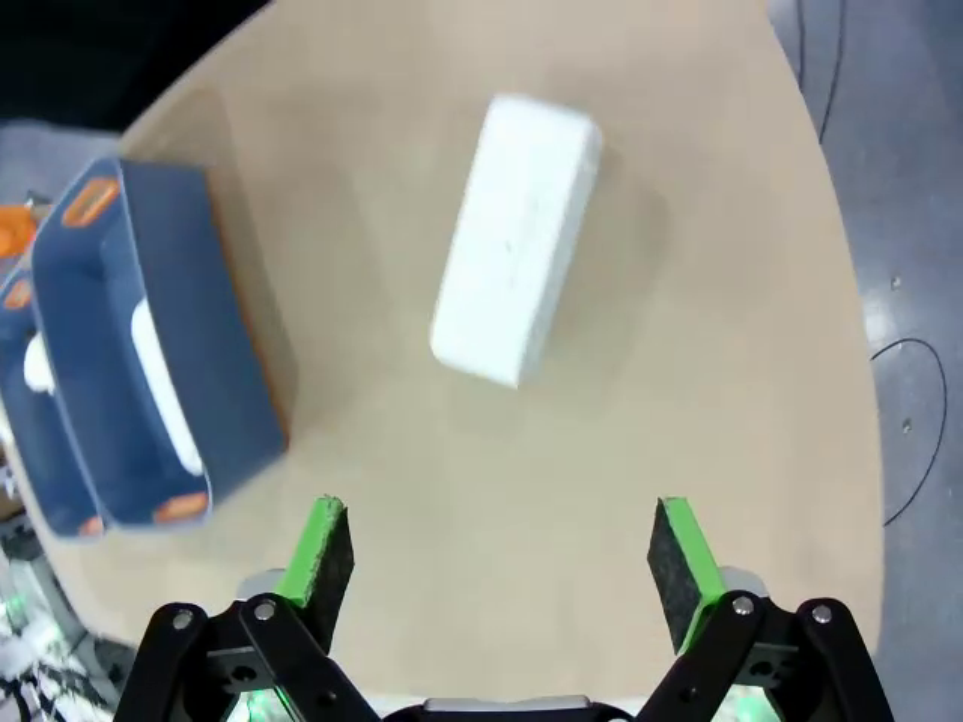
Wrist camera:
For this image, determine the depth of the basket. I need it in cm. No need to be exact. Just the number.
36
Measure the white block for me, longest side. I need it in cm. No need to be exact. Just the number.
14
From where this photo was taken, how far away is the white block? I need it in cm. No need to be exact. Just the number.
25
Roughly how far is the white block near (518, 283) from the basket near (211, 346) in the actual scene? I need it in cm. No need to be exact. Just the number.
24
